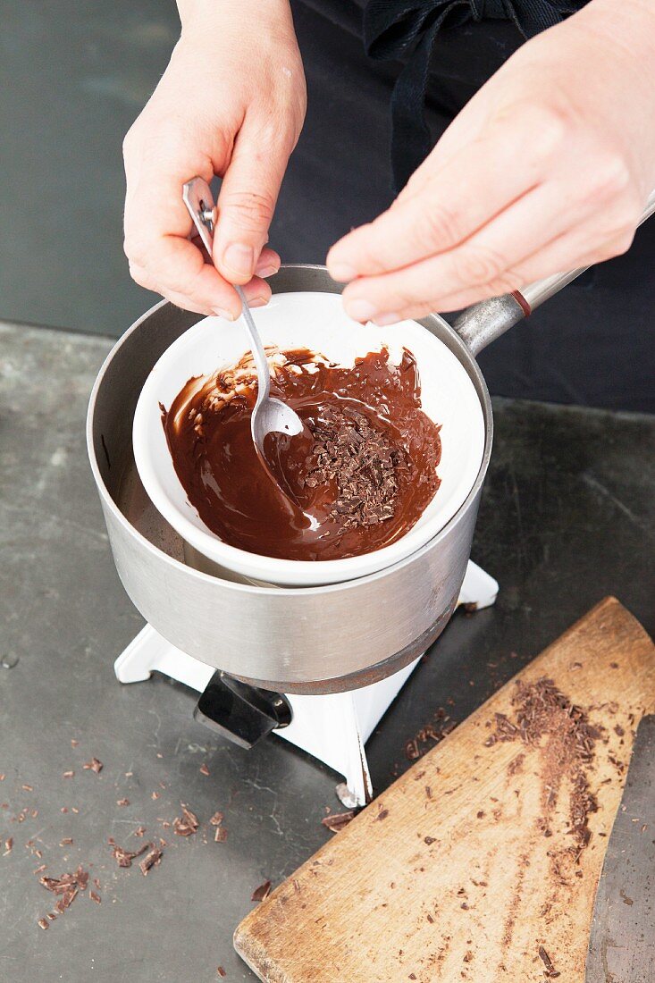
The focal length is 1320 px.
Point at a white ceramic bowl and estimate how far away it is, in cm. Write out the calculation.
Position in the image: (340, 348)
Opposite edges: (133, 431), (481, 419)
Apparent size = sqrt((481 - 133)^2 + (431 - 419)^2) = 348 px
True size: about 13.9 cm
Distance from the camera = focal length * true size / apparent size = 1320 * 13.9 / 348 = 52.7 cm
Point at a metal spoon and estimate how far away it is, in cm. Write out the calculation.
Position in the image: (264, 402)
Opposite edges: (194, 178), (267, 470)
Apparent size = sqrt((267 - 194)^2 + (470 - 178)^2) = 301 px
True size: about 12.1 cm
Distance from the camera = focal length * true size / apparent size = 1320 * 12.1 / 301 = 53.1 cm
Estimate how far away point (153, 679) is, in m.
0.66
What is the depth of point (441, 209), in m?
0.43
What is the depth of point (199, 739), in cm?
63.9
